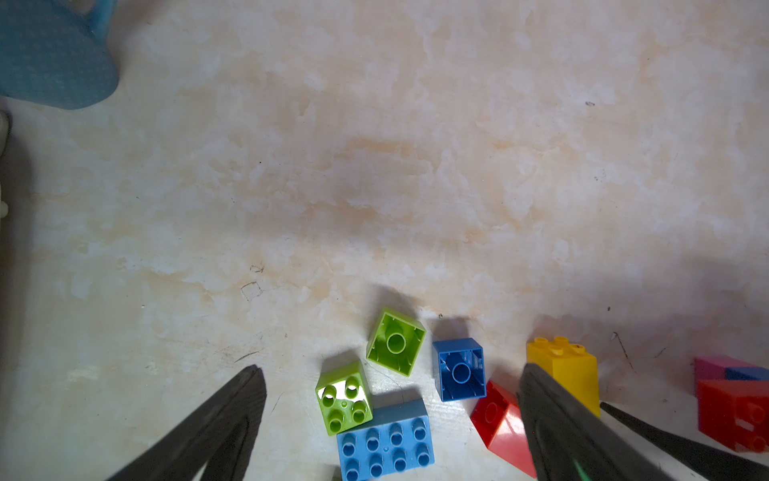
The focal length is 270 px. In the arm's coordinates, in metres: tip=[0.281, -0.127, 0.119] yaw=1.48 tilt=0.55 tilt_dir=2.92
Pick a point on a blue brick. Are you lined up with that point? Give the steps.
Blue brick: at (388, 446)
Going straight down, the gripper lands at: (377, 318)
Offset right in the image ≈ 0.007 m
Offset up in the image ≈ -0.080 m
Image right, in the arm's axes = (cos(yaw), sin(yaw)) = (cos(1.48), sin(1.48)) = (0.091, 0.996)
Image up, in the arm's axes = (-sin(yaw), cos(yaw)) = (-0.996, 0.091)
Move = offset right × image right + offset up × image up = 0.007 × (0.091, 0.996) + (-0.080) × (-0.996, 0.091) = (0.080, 0.000) m
Target = tip + move = (0.281, -0.127) + (0.080, 0.000) = (0.361, -0.127) m
Length of the move = √(0.080² + 0.000²) = 0.080 m
Lined up (within 0.02 m)? 0.080 ≥ 0.02, so no
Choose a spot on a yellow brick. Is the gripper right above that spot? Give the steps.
Yellow brick: at (564, 359)
Going straight down, the gripper lands at: (377, 318)
Offset right in the image ≈ 0.126 m
Offset up in the image ≈ -0.025 m
Image right, in the arm's axes = (cos(yaw), sin(yaw)) = (cos(1.48), sin(1.48)) = (0.091, 0.996)
Image up, in the arm's axes = (-sin(yaw), cos(yaw)) = (-0.996, 0.091)
Move = offset right × image right + offset up × image up = 0.126 × (0.091, 0.996) + (-0.025) × (-0.996, 0.091) = (0.036, 0.123) m
Target = tip + move = (0.281, -0.127) + (0.036, 0.123) = (0.317, -0.004) m
Length of the move = √(0.036² + 0.123²) = 0.128 m
Lined up (within 0.02 m)? 0.128 ≥ 0.02, so no
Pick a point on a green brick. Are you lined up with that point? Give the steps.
Green brick: at (393, 346)
Going straight down, the gripper lands at: (377, 318)
Offset right in the image ≈ 0.012 m
Offset up in the image ≈ -0.017 m
Image right, in the arm's axes = (cos(yaw), sin(yaw)) = (cos(1.48), sin(1.48)) = (0.091, 0.996)
Image up, in the arm's axes = (-sin(yaw), cos(yaw)) = (-0.996, 0.091)
Move = offset right × image right + offset up × image up = 0.012 × (0.091, 0.996) + (-0.017) × (-0.996, 0.091) = (0.018, 0.010) m
Target = tip + move = (0.281, -0.127) + (0.018, 0.010) = (0.299, -0.117) m
Length of the move = √(0.018² + 0.010²) = 0.021 m
Lined up (within 0.02 m)? 0.021 ≥ 0.02, so no
